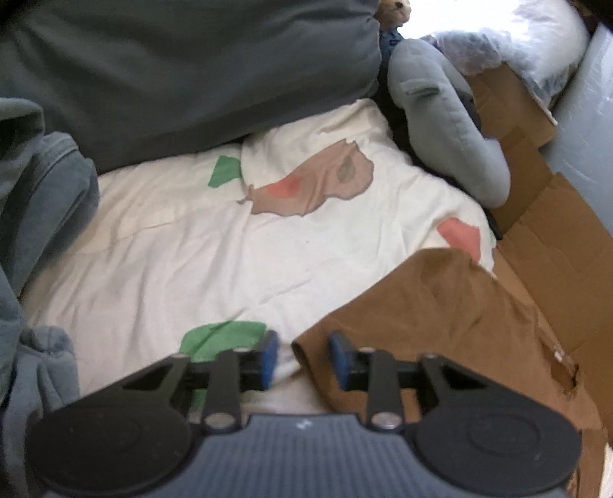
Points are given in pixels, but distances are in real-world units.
[INFO] the spot at pixel (297,284) / the spot at pixel (312,320) distance: 30 millimeters
[INFO] distance from camera to the grey cushion located at (440,126): 269 millimeters
[INFO] spatial distance the grey cushion located at (440,126) to the spot at pixel (183,239): 292 millimeters
[INFO] distance camera to the spot at pixel (183,239): 191 millimeters
[INFO] range to the spot at pixel (249,136): 294 millimeters
[INFO] spatial distance the spot at pixel (109,220) to the spot at pixel (472,335): 331 millimeters
